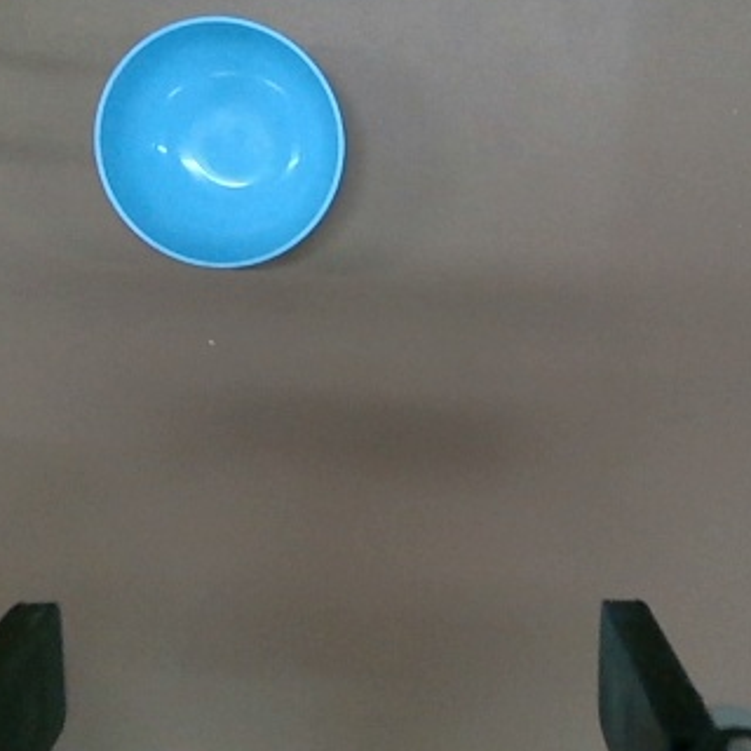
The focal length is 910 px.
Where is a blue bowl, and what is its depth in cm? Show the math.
Position in the image: (221, 123)
Edge pixels: (219, 17), (219, 266)
Apparent size = 266 - 17 = 249 px
True size ≈ 13.6 cm
Depth = focal length × true size / apparent size = 910 × 13.6 / 249 = 49.7 cm
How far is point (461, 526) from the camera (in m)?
0.58
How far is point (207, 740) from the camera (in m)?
0.61
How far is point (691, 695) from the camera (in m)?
0.12
